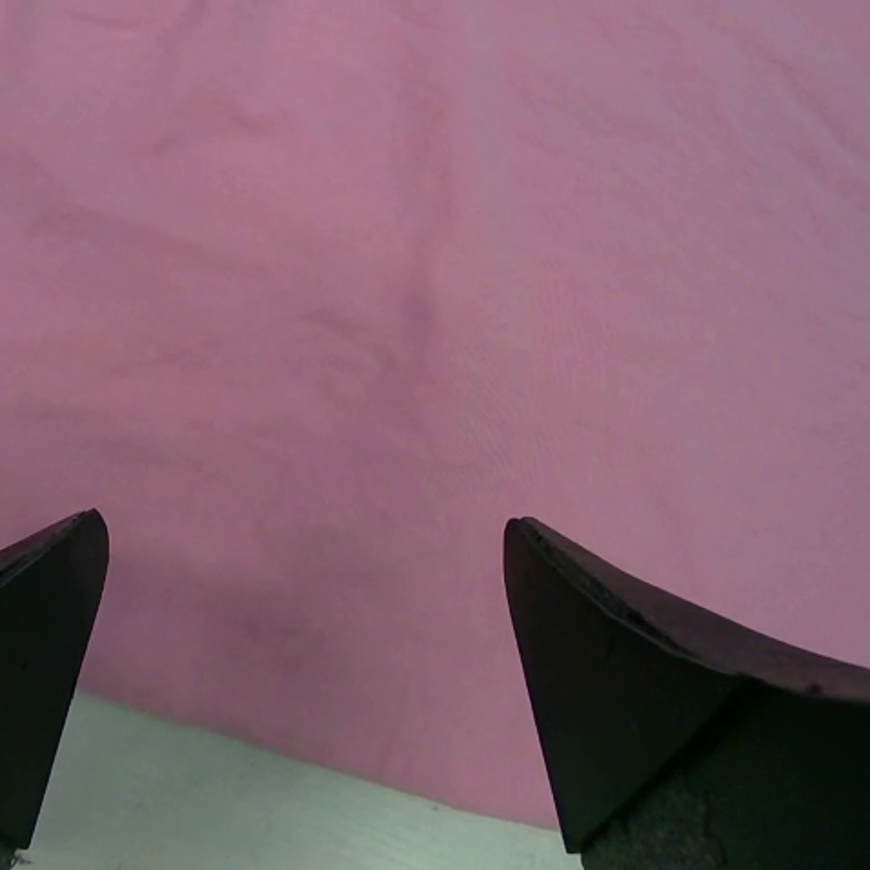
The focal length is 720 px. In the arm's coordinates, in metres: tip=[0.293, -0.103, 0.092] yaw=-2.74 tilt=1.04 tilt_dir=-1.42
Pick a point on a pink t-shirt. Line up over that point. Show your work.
Pink t-shirt: pixel (317, 290)
Spot straight below the gripper: (221, 523)
Error right in the image: about 0.029 m
Error up in the image: about 0.075 m
Image right, in the arm's axes = (cos(yaw), sin(yaw)) = (cos(-2.74), sin(-2.74)) = (-0.920, -0.391)
Image up, in the arm's axes = (-sin(yaw), cos(yaw)) = (0.391, -0.920)
Move = error right * image right + error up * image up = 0.029 * (-0.920, -0.391) + 0.075 * (0.391, -0.920) = (0.003, -0.080) m
Goal = tip + move = (0.293, -0.103) + (0.003, -0.080) = (0.296, -0.183) m
Distance to move = sqrt(0.003^2 + (-0.080)^2) = 0.080 m
Lined up to begin with (within 0.02 m)? 0.080 >= 0.02, so no
